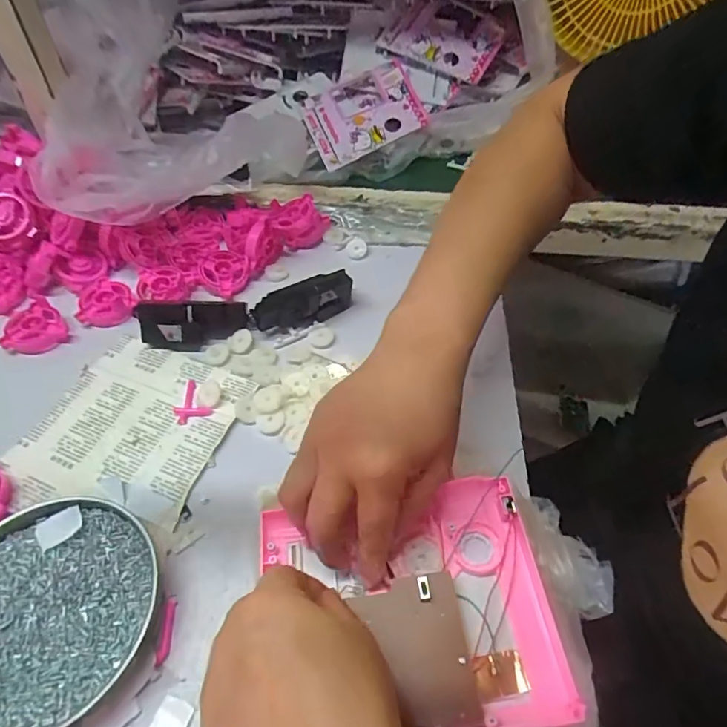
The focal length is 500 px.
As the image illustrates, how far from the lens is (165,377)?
43.4 cm

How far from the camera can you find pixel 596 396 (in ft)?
3.187

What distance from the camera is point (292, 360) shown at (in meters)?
0.436

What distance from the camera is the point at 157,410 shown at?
410 mm

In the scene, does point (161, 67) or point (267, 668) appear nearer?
point (267, 668)

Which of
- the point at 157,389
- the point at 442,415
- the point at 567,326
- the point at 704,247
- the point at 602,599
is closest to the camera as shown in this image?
the point at 442,415

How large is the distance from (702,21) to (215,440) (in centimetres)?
42.4

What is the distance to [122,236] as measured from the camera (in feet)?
1.611

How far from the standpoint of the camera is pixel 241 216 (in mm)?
535

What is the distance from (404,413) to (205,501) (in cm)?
18.9

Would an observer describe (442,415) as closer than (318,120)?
Yes

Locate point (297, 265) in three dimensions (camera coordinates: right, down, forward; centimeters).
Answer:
(-7.0, -10.4, 52.8)

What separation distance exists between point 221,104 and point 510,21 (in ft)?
1.303

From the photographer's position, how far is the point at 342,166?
1.988ft

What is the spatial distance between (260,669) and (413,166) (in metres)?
0.582

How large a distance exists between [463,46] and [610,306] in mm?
538

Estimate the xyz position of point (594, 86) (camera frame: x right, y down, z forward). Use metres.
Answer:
(0.152, -0.182, 0.326)

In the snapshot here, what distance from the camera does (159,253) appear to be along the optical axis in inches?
20.12

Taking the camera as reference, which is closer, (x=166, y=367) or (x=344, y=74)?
(x=166, y=367)

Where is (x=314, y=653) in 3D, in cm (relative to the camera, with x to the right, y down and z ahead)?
(-2.0, 11.8, 20.2)

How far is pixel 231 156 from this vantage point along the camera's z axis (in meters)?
0.436

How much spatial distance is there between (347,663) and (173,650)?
16.2 centimetres

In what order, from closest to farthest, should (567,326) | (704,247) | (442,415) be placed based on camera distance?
(442,415), (704,247), (567,326)
